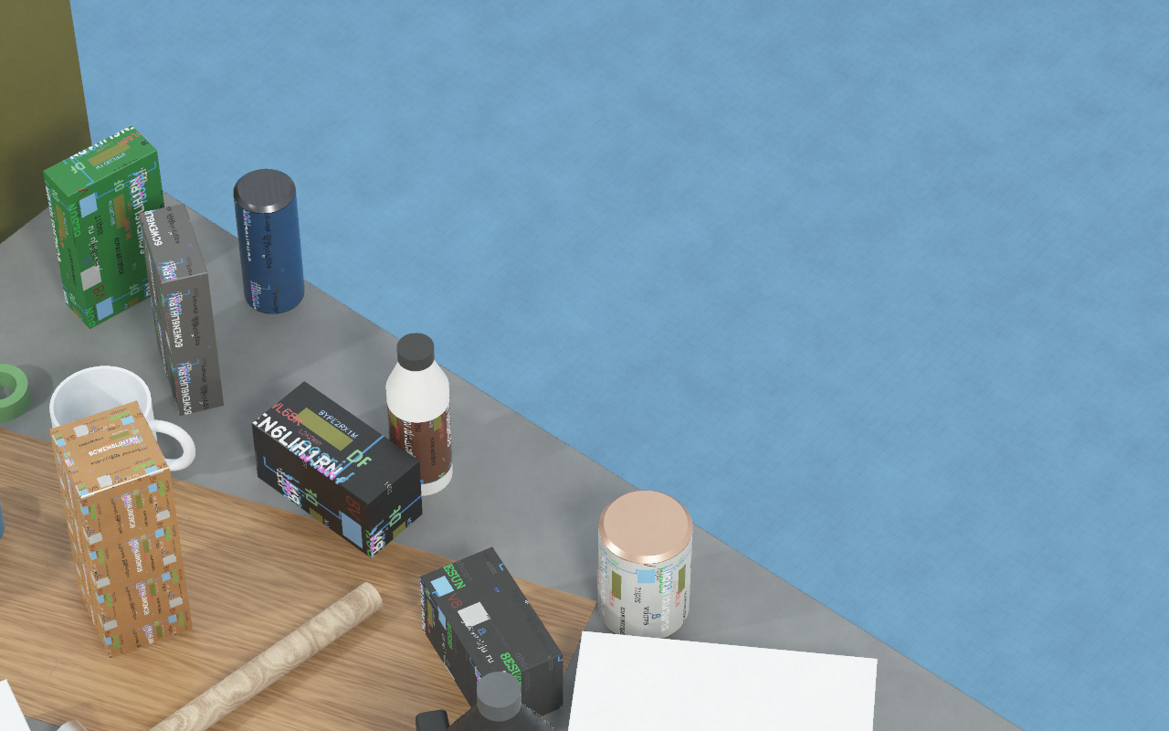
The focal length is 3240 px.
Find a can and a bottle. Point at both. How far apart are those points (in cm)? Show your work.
Can: pixel (644, 564), depth ≈ 251.7 cm
Bottle: pixel (421, 410), depth ≈ 261.6 cm
Offset in the image plane ≈ 21.4 cm
Depth offset = 261.6 - 251.7 = 9.9 cm
Distance = √(offset in the image plane² + depth offset²) = √(21.4² + 9.9²) = 23.6 cm
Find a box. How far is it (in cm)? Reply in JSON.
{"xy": [122, 527], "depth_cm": 247.7}
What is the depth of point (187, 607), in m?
2.580
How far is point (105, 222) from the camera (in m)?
2.746
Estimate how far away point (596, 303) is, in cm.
394.5
